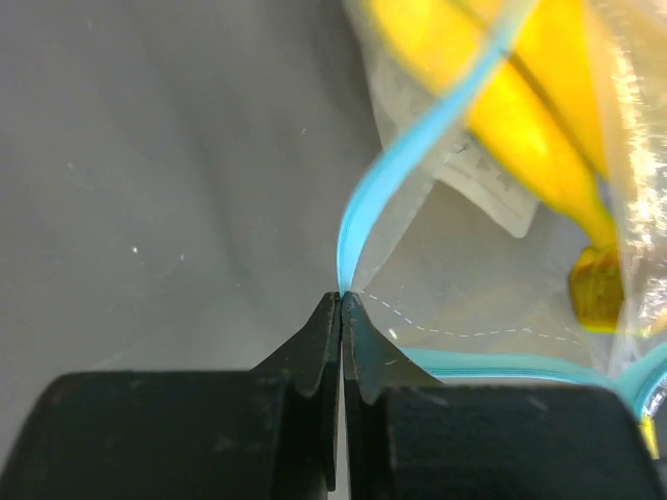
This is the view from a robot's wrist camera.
How far into the scene is the spot at pixel (448, 223), counting from the camera, in metres? Digits only.
0.241
How far into the scene is the spot at pixel (13, 256), counting from the camera, in metres? Digits only.
0.180
How far into the scene is the spot at pixel (439, 157), counting from the camera, in metres? Digits only.
0.229
How far into the scene is the spot at pixel (295, 140), counting from the camera, in metres? Digits only.
0.211
How far into the scene is the spot at pixel (438, 218), counting from the camera, in metres? Digits only.
0.239
How far into the scene is the spot at pixel (339, 59), counting from the camera, in metres? Digits only.
0.214
